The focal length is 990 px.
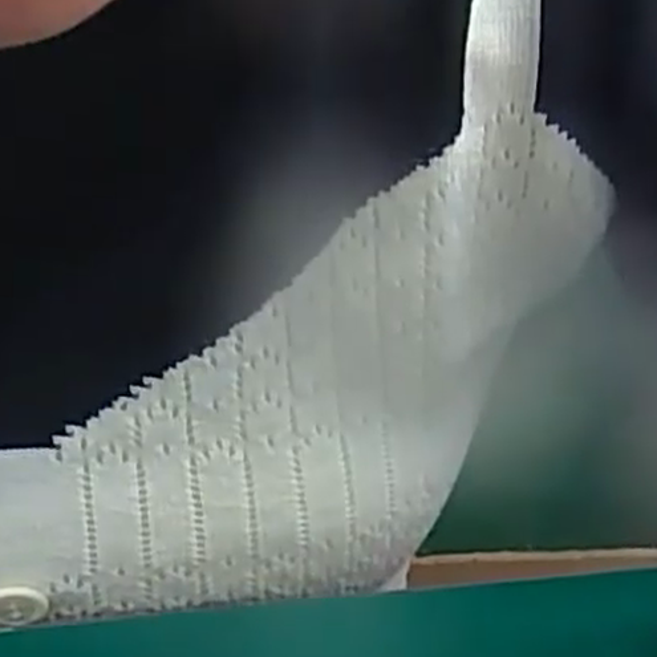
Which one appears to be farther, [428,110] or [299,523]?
[299,523]

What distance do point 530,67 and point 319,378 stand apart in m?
0.08

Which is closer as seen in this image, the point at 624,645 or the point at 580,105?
the point at 580,105

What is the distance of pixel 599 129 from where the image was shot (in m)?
0.22

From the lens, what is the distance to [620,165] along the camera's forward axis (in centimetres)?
23.1

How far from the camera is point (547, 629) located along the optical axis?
0.28 metres

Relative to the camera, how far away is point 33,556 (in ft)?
0.74

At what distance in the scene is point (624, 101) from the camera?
0.700 ft

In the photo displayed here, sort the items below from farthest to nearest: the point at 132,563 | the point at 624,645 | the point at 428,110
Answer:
1. the point at 624,645
2. the point at 132,563
3. the point at 428,110

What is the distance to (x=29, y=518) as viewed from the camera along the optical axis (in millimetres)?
224

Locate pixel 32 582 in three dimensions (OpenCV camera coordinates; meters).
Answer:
(-0.069, 0.059, 0.227)

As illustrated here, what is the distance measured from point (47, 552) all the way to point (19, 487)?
17 millimetres

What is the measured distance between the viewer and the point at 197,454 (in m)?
0.23

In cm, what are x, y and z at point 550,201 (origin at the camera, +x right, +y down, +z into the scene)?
(5.3, -3.0, 23.7)

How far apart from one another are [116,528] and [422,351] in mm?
83

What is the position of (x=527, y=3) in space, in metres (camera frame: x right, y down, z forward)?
(0.042, -0.069, 0.210)

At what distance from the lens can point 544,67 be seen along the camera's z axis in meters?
0.21

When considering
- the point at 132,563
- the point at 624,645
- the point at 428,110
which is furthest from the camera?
the point at 624,645

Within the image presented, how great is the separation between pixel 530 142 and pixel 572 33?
0.03m

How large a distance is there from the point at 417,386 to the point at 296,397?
0.03m

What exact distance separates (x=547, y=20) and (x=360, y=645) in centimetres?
18.7

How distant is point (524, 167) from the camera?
229 millimetres

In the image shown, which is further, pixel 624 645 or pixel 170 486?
pixel 624 645
